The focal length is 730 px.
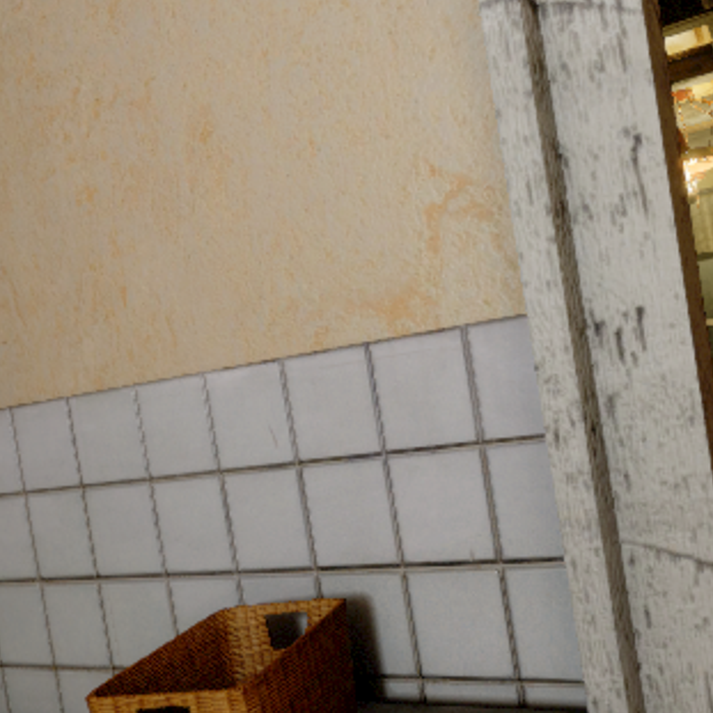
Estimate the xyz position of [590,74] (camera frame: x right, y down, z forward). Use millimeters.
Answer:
(325, -390, 984)

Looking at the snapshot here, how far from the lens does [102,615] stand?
1576 mm

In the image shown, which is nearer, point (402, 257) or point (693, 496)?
point (693, 496)

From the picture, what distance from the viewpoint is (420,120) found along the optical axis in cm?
113

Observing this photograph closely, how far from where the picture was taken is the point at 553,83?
1013 mm

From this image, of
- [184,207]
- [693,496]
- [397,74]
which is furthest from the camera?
[184,207]

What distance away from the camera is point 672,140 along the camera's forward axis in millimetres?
1044

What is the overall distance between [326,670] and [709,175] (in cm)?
636

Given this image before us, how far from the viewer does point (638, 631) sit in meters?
0.98

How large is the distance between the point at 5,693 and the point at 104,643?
1.16 feet

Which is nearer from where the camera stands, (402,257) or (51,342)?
(402,257)

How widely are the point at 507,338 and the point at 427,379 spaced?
0.15 m

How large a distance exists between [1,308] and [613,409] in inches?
50.9

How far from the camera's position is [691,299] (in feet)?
3.21

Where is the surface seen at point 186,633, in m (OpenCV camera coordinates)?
(-0.25, 0.42, 1.15)

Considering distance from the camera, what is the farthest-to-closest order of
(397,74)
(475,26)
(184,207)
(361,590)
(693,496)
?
(184,207) → (361,590) → (397,74) → (475,26) → (693,496)

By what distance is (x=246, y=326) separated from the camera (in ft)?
4.38

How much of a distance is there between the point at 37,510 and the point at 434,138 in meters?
1.14

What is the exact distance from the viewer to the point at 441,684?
1.17 m

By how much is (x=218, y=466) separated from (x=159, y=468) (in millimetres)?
145

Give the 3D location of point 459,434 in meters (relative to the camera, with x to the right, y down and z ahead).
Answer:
(0.16, 0.12, 1.13)

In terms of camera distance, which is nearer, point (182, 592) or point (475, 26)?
point (475, 26)

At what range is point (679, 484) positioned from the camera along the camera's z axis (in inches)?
37.2
